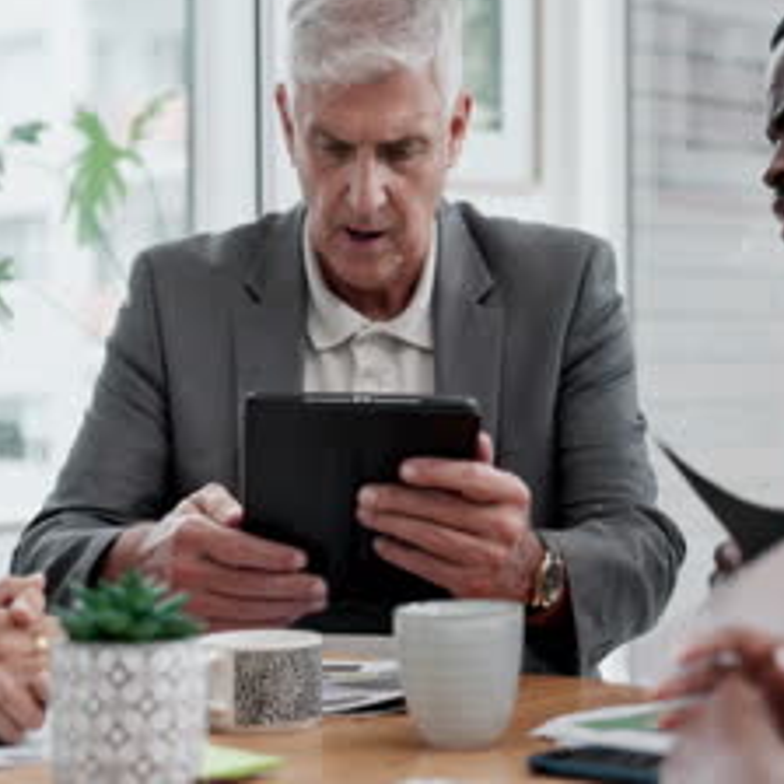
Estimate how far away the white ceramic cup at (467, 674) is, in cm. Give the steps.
Edges: (459, 599), (459, 749)
Actual size ≈ 12.4 cm
Size in the image = 749 - 599 = 150 px
Focal length ≈ 1820 px
Distance = focal length × actual size / size in the image = 1820 × 12.4 / 150 = 150.5 cm
